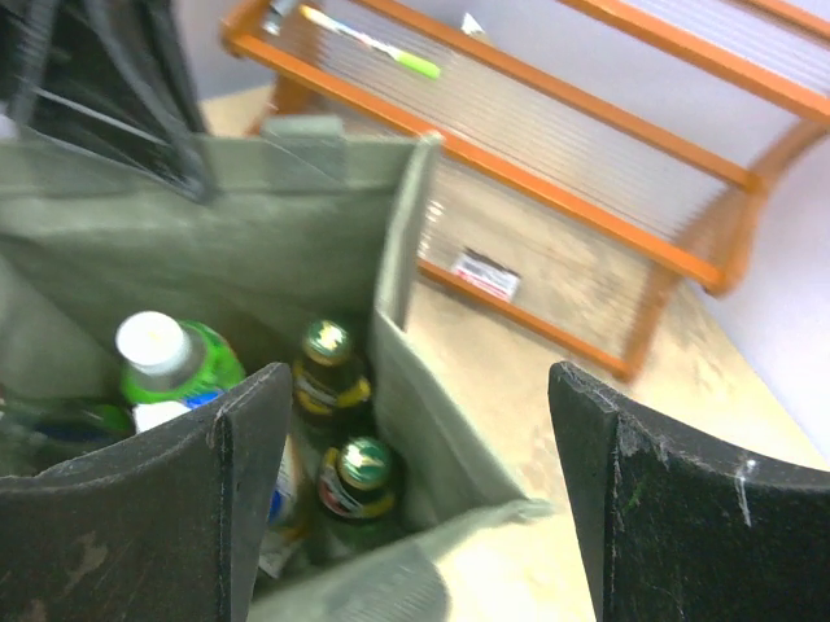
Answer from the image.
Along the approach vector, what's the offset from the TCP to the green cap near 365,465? ~3.5 cm.
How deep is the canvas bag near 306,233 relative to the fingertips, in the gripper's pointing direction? ~14.6 cm.
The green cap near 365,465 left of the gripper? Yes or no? Yes.
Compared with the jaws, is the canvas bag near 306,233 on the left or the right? Left.
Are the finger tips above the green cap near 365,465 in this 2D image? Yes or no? Yes.
